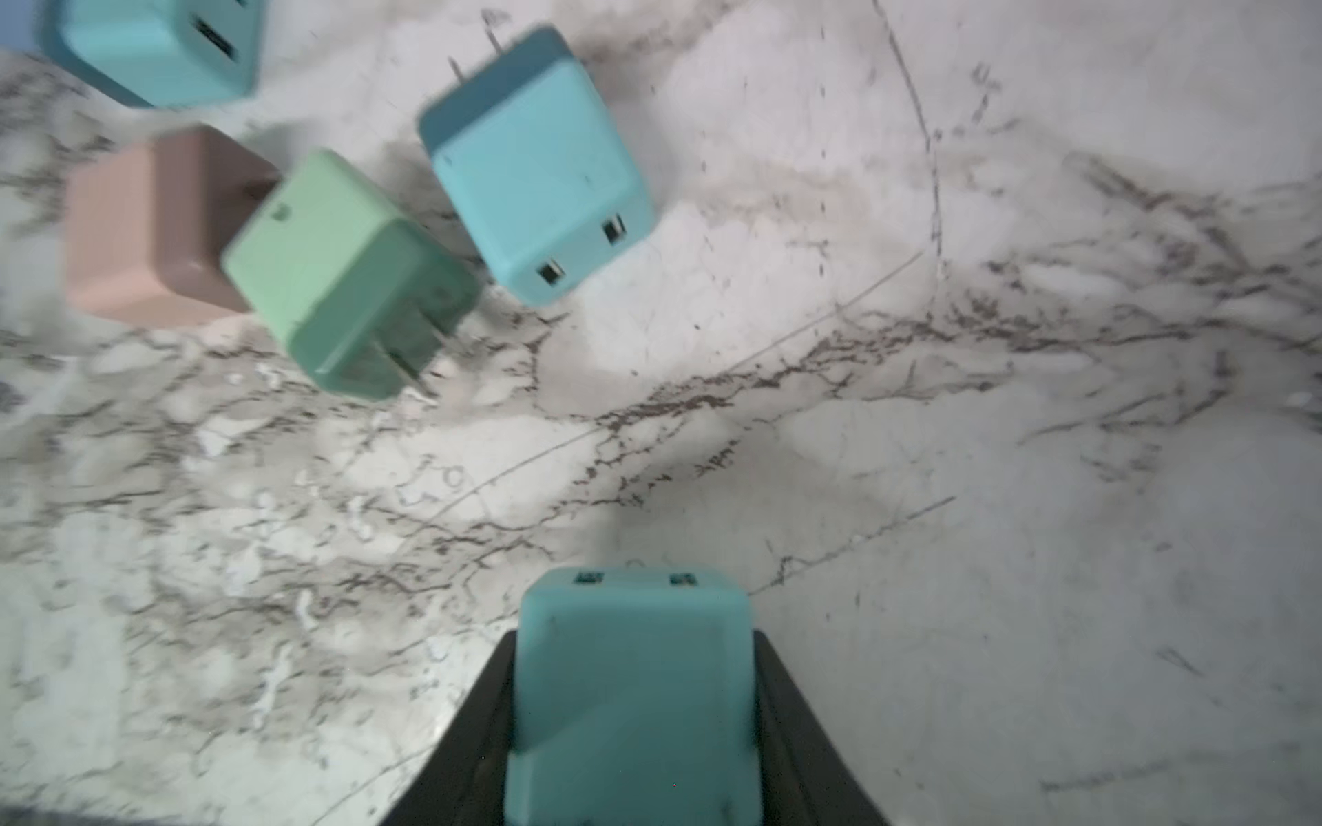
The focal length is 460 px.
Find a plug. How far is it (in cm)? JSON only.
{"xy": [360, 294], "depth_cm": 10.4}
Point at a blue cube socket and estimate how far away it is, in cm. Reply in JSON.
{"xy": [534, 167], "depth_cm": 10.1}
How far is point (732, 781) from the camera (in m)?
0.071
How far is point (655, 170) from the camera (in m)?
0.125
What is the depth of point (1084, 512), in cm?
10.0
